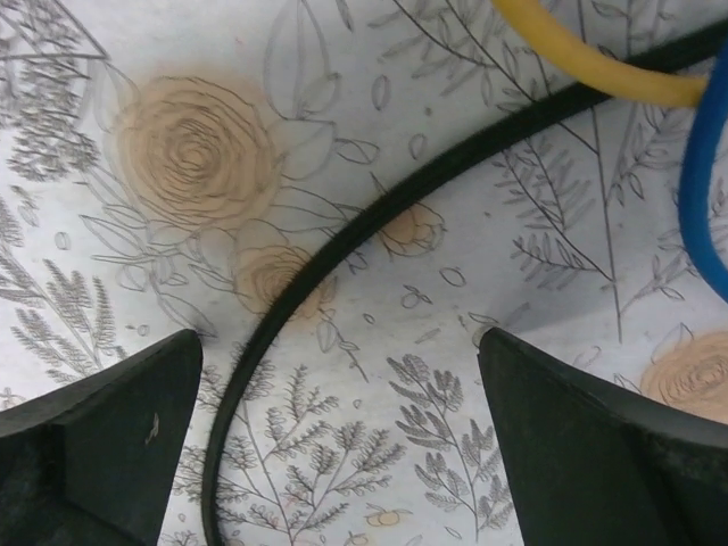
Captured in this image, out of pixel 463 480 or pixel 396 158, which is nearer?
pixel 396 158

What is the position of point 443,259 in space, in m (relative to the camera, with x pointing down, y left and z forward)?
(-0.004, -0.022, 0.138)

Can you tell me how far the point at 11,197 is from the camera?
0.406ft

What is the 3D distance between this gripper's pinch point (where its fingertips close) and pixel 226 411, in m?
0.049

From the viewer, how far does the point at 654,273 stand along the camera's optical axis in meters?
0.143

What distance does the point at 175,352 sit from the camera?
0.405 ft

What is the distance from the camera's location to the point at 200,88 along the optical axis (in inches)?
4.40

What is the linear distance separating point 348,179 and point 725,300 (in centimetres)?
11.4

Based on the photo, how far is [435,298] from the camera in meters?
0.145

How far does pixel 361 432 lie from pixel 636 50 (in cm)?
13.8

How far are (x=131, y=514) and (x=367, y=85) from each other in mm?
105

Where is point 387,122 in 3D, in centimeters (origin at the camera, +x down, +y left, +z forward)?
(-3.6, -0.5, 11.7)

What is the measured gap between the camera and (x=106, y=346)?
150 mm

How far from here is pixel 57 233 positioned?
13.0 cm

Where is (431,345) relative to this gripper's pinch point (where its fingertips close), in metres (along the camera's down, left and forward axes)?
(0.002, -0.028, 0.005)

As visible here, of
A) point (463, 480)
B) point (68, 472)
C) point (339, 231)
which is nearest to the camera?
point (68, 472)

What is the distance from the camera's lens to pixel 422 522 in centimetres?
20.5

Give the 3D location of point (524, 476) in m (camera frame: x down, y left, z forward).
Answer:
(0.047, -0.037, 0.113)

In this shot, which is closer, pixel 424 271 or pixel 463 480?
pixel 424 271

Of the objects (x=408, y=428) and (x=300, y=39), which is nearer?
(x=300, y=39)

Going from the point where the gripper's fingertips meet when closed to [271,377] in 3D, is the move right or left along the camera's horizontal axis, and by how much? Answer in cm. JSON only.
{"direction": "left", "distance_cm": 2.3}

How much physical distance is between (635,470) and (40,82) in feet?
0.458

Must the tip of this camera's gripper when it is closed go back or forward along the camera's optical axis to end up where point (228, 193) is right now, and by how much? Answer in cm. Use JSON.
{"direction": "back", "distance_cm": 2.4}

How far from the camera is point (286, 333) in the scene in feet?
0.492

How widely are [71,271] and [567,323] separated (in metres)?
0.146

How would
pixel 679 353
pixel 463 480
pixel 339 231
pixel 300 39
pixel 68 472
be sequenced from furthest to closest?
pixel 463 480
pixel 679 353
pixel 339 231
pixel 300 39
pixel 68 472

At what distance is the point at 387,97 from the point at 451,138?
0.018m
